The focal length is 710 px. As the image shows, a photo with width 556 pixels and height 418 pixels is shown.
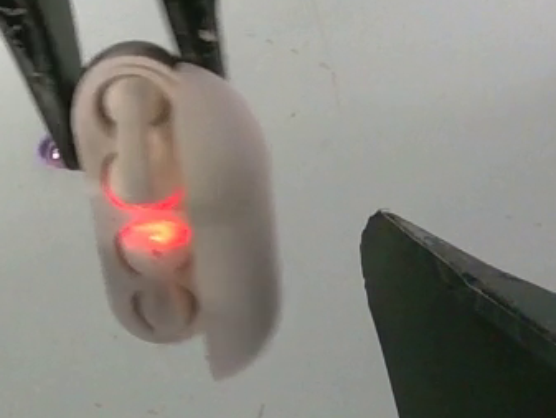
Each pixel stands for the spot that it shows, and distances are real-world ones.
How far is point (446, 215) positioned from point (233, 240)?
0.963 ft

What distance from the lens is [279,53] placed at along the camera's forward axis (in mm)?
417

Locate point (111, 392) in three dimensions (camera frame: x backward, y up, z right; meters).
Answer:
(-0.373, -0.096, -0.089)

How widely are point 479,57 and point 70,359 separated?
28.6 cm

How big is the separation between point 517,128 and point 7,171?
289 millimetres

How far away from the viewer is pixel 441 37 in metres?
0.427

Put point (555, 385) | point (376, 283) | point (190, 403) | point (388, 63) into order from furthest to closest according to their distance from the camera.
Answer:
point (388, 63), point (190, 403), point (376, 283), point (555, 385)

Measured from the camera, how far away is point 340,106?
1.357 ft

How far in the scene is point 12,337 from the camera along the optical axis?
0.374m

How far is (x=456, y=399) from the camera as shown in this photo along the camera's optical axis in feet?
0.367

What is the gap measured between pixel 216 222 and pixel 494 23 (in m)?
0.350

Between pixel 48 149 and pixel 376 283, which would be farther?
pixel 48 149

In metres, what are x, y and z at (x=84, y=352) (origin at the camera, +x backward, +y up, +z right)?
(-0.376, -0.077, -0.104)

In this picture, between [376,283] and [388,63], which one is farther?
[388,63]

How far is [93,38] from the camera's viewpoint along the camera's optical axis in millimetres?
410

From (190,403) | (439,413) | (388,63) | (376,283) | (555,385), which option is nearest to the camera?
(555,385)

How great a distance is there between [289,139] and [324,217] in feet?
0.156

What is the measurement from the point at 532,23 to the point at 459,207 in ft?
0.393

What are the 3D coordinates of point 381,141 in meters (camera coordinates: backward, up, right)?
(-0.412, 0.039, 0.056)

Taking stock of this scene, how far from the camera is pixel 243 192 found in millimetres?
127

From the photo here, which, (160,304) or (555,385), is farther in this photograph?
(160,304)

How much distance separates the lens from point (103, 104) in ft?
0.439

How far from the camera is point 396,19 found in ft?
1.402
